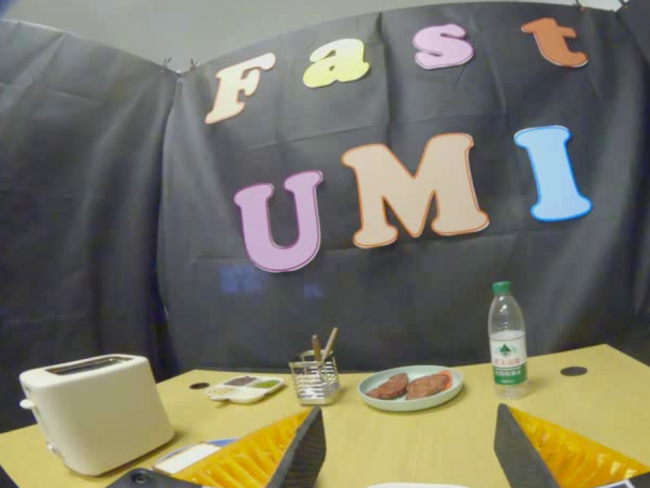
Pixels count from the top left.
Which one is more distant from the lens: the wooden table at [644, 414] or the small white divided tray at [243, 388]?
small white divided tray

which of the spot at [524, 70] and the green cap at [502, 288] does the camera see from farther away
spot at [524, 70]

How far is the spot at [383, 90] from where the picture was taken (inches)? Digits only.
41.2

How far off is the spot at [555, 55] from whoever took this picture (inches)? Digits only.
33.4

Is it the case that the spot at [159, 372] is closer to the camera than the spot at [468, 244]?
no

What's the camera depth reading for the spot at [336, 175] (inches)? Digits only.
42.0

Estimate the distance between the camera and the spot at [272, 259]. Give it in inches. Digits only.
43.7

